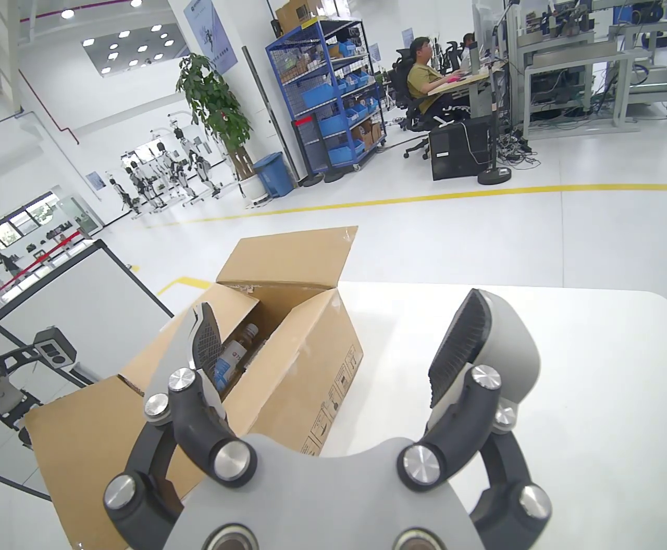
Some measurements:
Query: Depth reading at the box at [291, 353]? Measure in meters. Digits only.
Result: 0.30
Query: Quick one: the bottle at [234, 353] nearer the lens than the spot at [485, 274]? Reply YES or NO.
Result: YES
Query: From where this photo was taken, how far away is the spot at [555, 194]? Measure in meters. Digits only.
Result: 1.67
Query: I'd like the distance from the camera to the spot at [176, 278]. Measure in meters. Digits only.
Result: 2.43
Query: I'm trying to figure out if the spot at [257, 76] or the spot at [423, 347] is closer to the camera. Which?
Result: spot at [423, 347]
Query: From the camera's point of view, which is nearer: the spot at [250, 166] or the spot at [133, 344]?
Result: spot at [133, 344]
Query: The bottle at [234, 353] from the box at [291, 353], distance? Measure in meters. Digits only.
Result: 0.24
